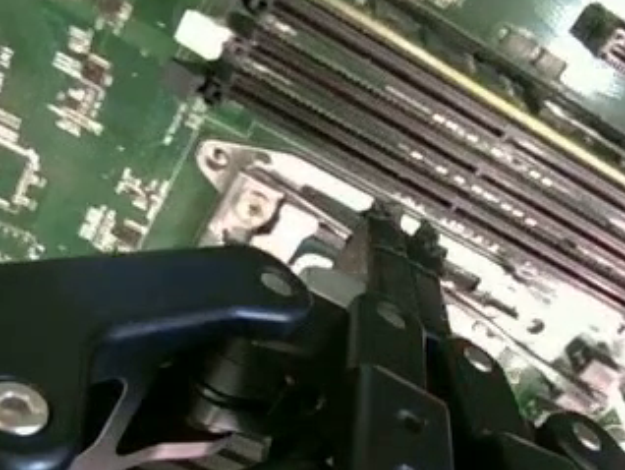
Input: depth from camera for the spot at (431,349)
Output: 4.8 inches
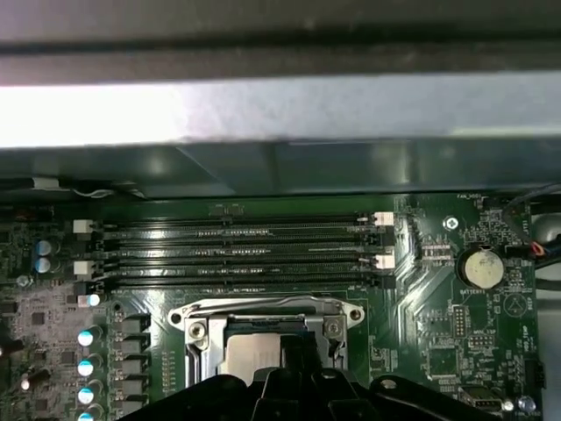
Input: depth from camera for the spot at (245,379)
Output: 6.8 inches
